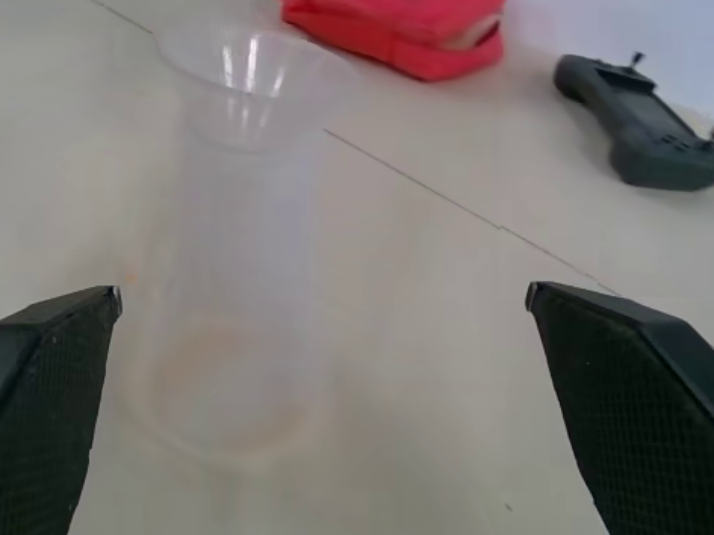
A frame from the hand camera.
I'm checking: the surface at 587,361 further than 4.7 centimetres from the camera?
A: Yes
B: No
A
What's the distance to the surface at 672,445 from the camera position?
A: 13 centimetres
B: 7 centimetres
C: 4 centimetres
B
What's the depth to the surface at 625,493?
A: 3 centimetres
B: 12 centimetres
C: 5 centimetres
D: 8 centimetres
D
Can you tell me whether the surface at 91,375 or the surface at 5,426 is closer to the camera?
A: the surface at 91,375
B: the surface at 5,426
B
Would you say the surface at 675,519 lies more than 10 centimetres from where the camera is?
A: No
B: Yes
A
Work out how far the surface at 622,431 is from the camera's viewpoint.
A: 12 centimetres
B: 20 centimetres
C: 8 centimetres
C
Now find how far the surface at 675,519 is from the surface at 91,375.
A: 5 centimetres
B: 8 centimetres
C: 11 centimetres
B
